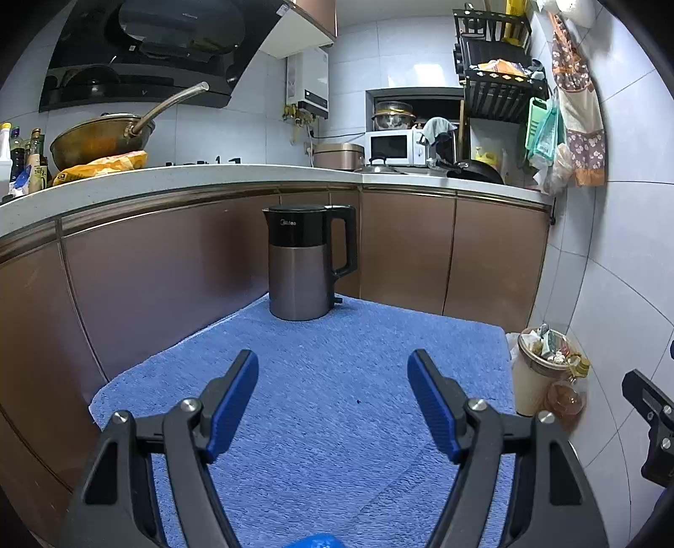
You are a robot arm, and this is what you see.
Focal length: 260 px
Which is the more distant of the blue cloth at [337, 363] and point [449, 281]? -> Point [449, 281]
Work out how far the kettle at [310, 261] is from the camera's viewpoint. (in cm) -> 53.0 cm
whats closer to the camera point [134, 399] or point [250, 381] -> Point [250, 381]
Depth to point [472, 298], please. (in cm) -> 109.1 cm
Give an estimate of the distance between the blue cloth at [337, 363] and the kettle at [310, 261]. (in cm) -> 21.6 cm
